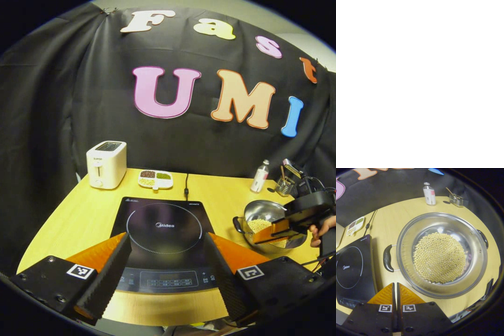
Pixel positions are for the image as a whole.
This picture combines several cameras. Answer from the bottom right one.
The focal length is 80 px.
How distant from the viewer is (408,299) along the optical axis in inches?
3.29

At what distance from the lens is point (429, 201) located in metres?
0.34

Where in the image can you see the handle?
(388, 258)

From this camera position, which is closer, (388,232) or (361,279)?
(361,279)

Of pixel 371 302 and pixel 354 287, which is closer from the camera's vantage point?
pixel 371 302

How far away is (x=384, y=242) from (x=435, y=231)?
0.21 m

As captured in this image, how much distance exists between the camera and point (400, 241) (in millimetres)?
195

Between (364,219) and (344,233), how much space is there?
0.22 m

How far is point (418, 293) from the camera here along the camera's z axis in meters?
0.20

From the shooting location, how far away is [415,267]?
8.76 inches

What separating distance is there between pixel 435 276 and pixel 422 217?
0.21 metres

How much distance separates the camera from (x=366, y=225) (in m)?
0.29

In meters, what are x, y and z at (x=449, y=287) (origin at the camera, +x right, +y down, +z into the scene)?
(0.099, 0.113, 0.189)

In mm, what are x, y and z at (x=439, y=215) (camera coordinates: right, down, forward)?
(77, -138, 229)

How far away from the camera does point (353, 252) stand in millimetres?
201

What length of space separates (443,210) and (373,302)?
0.49 meters

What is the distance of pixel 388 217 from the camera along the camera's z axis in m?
0.35
